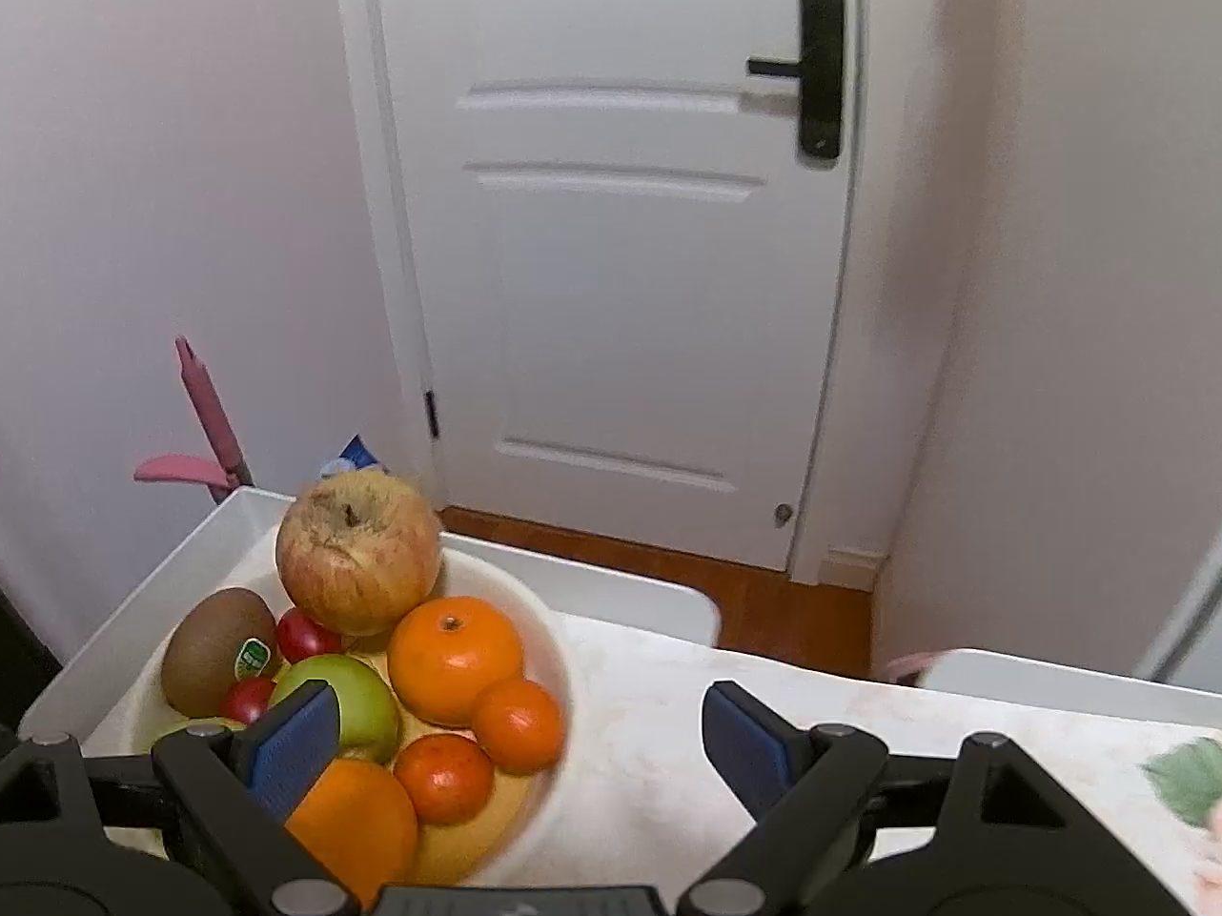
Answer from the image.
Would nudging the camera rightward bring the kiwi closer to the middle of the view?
no
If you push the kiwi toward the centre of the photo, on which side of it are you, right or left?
left
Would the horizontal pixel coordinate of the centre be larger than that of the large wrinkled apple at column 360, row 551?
yes
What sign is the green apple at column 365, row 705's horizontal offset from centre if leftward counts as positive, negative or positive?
positive
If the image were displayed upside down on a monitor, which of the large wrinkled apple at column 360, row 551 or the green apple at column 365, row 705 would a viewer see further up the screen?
the green apple
